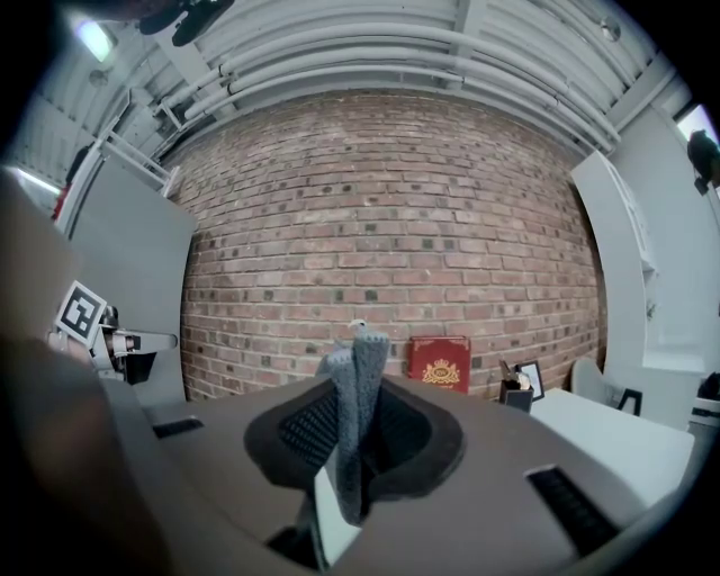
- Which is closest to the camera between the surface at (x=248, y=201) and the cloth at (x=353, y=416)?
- The cloth at (x=353, y=416).
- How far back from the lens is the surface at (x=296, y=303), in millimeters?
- 557 millimeters.
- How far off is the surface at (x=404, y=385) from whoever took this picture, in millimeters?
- 84 millimeters.
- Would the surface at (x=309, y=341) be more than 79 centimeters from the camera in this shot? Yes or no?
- No.
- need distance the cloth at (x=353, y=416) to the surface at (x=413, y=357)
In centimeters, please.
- 43.3 centimeters.
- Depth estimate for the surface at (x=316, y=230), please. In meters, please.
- 0.590 meters.
